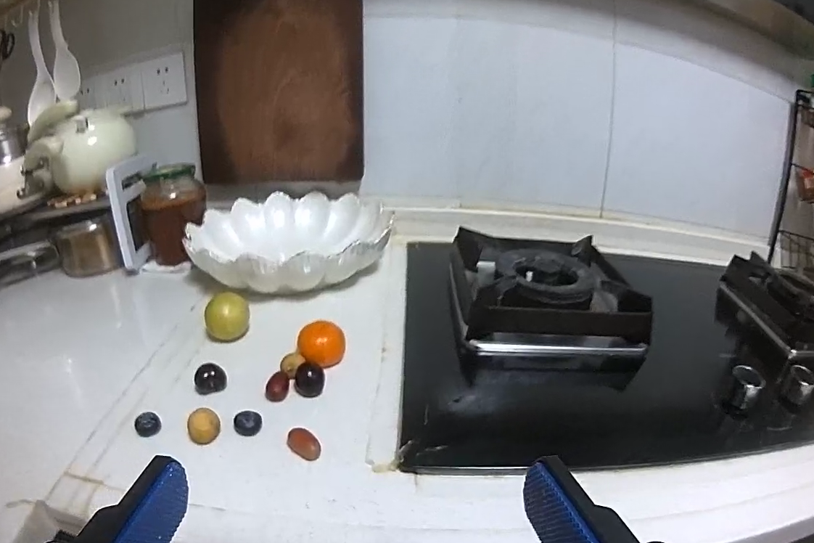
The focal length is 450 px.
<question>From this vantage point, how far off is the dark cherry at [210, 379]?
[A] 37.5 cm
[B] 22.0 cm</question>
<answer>[A] 37.5 cm</answer>
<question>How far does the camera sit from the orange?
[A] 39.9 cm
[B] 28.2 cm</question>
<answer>[A] 39.9 cm</answer>
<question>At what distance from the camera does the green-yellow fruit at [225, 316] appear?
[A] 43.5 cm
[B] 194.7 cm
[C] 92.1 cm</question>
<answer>[A] 43.5 cm</answer>
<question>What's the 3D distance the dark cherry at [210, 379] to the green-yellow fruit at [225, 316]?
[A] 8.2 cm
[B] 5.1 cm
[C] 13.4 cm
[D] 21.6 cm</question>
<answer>[A] 8.2 cm</answer>
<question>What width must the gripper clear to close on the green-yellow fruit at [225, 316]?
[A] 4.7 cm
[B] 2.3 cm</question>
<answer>[A] 4.7 cm</answer>
